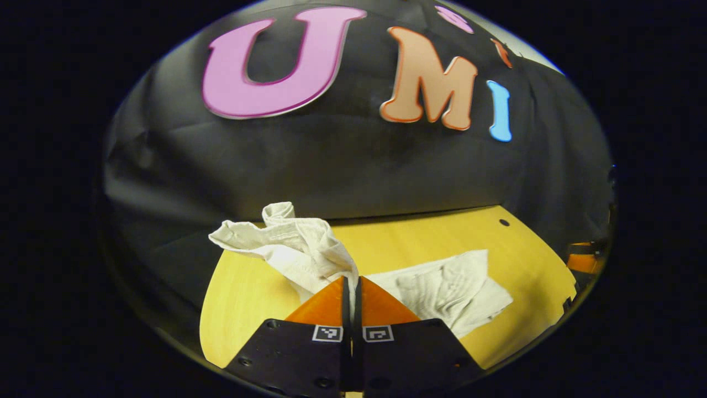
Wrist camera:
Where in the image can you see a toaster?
I can't spot any toaster.
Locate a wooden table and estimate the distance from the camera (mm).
x=420, y=243, 451 mm
